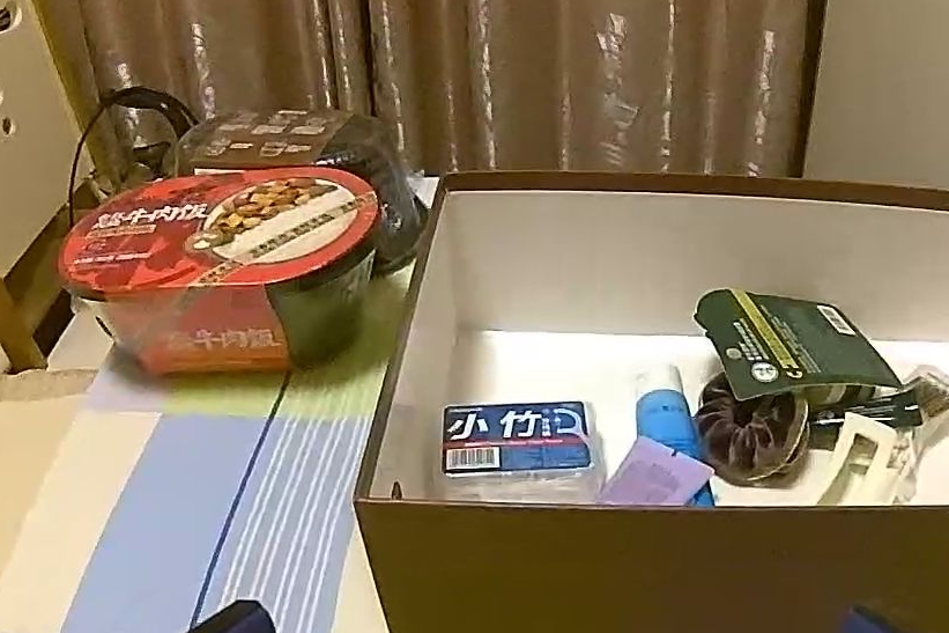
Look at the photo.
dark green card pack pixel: <792, 343>
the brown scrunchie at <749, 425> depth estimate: 447 mm
